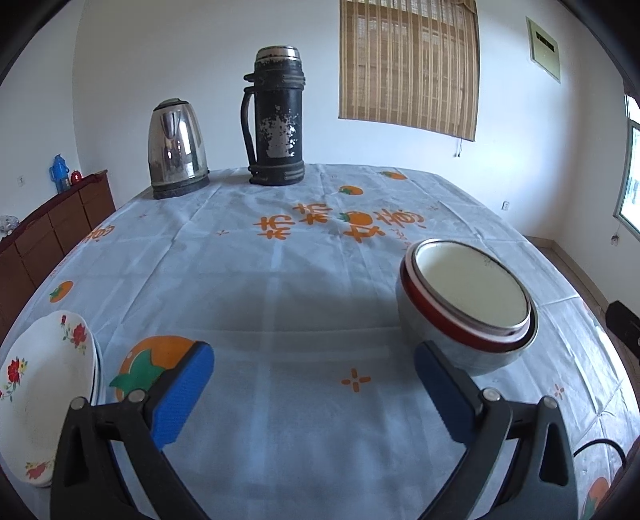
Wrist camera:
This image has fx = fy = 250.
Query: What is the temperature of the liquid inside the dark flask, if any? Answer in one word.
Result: Unknown
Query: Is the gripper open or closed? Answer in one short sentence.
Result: The gripper is open.
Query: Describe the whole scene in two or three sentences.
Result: A table covered with a pale cloth printed with orange fruit and lettering holds a metal kettle, a dark worn flask, stacked bowls and floral plates. Behind it are white walls, a woven window blind and a reddish-brown piece of furniture. Black gripper jaws with blue pads reach in from the bottom of the view.
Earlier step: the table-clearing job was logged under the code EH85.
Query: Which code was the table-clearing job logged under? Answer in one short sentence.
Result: The job was logged under the code EH85.
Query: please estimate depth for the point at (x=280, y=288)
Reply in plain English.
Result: Looks like 24.8 centimetres.
